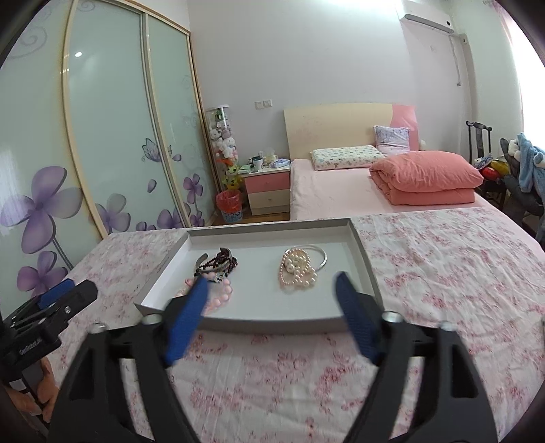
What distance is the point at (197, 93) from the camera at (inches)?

74.3 in

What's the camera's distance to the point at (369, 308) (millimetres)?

76 mm

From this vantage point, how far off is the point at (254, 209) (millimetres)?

2146 mm

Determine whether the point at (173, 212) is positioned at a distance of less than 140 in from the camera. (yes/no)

yes

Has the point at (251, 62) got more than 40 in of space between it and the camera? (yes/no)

yes

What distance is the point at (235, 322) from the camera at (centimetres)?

21.0 cm

